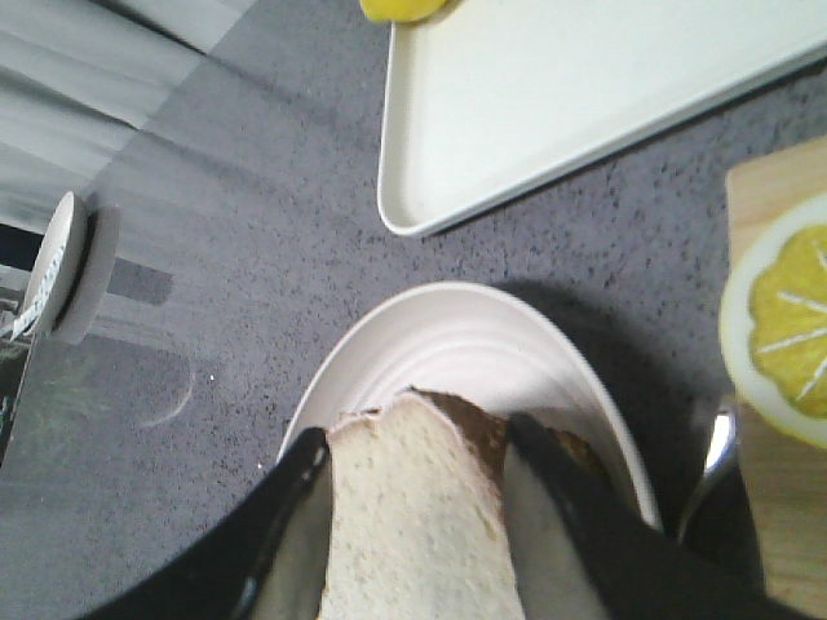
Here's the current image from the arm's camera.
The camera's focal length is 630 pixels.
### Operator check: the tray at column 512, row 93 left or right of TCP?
Right, judging by the image.

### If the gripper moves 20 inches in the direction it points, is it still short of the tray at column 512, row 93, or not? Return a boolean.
False

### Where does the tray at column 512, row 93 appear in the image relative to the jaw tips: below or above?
In the image, the tray at column 512, row 93 is above the jaw tips.

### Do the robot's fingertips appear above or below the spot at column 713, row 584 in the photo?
The robot's fingertips appear above the spot at column 713, row 584 in the photo.

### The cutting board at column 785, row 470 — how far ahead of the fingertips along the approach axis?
Still 1.8 centimetres.

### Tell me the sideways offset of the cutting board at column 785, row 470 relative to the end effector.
7.7 centimetres right, approximately.

